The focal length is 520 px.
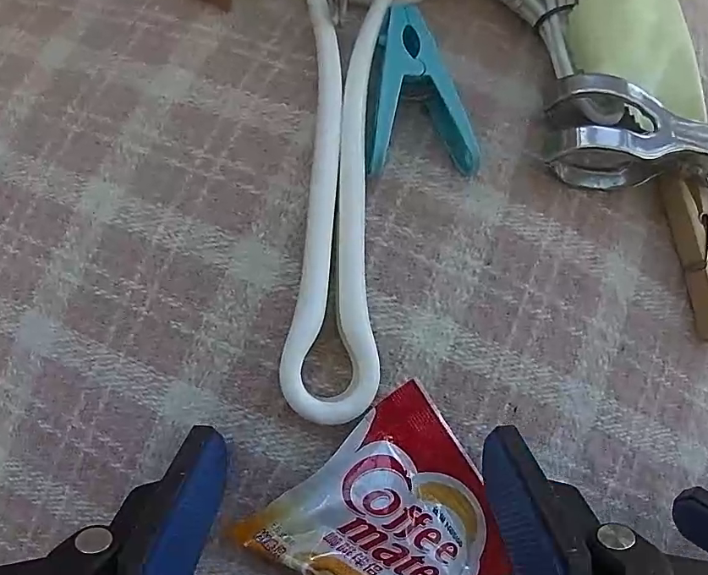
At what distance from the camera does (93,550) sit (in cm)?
7.0

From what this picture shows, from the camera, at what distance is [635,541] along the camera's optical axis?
0.070 metres

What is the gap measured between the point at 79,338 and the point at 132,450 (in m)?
0.032

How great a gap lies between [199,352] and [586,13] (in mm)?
144

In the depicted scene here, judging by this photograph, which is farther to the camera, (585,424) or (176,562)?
(585,424)

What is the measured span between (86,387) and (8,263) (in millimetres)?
43

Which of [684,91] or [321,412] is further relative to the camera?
[684,91]

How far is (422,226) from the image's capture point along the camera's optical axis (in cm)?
13.6

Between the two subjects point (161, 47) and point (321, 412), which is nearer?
point (321, 412)

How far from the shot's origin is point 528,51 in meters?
0.151

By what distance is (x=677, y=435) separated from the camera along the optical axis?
13.5 centimetres

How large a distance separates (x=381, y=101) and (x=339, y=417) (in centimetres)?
7.9

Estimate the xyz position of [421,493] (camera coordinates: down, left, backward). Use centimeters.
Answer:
(5.0, -1.6, -11.8)

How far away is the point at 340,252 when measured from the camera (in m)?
0.120

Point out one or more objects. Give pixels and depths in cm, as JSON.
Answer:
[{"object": "white loop clip", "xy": [332, 199], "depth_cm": 12.3}, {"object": "Coffee mate sachet", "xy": [383, 527], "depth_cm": 11.3}, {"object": "metal clamp", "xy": [661, 132], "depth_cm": 12.0}, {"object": "wooden peg", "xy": [707, 267], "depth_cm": 13.2}]

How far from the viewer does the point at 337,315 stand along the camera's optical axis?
11.9 centimetres

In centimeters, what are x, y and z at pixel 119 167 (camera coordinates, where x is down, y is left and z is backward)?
(-3.3, 6.4, -13.0)

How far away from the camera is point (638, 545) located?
0.069 meters
